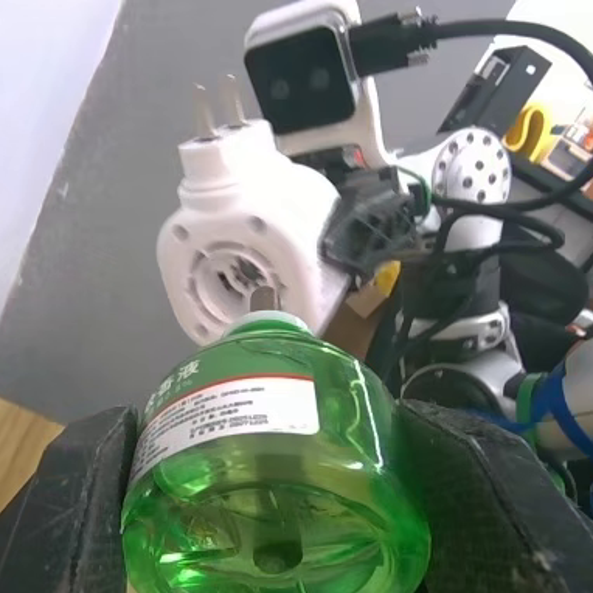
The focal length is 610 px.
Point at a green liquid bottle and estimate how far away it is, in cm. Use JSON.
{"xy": [273, 528], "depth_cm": 8.4}
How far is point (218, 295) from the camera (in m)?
0.21
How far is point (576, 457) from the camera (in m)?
0.36
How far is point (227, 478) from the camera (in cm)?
7.9
